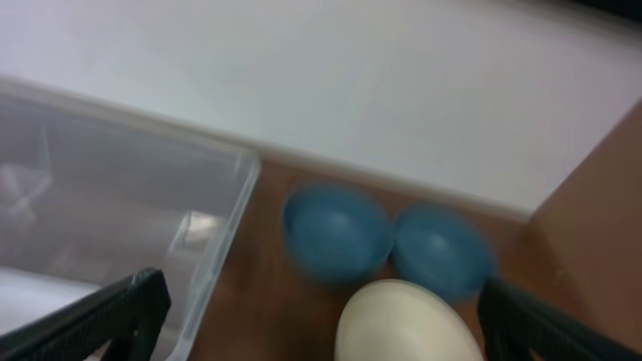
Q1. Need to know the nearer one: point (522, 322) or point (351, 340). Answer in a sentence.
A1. Out of point (522, 322) and point (351, 340), closest to the camera is point (522, 322).

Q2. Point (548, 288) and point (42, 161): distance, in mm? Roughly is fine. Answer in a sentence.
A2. Point (42, 161) lies at a distance from point (548, 288) of about 862 millimeters.

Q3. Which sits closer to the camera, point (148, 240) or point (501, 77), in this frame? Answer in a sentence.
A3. In the depth comparison of point (148, 240) and point (501, 77), the closer one is point (148, 240).

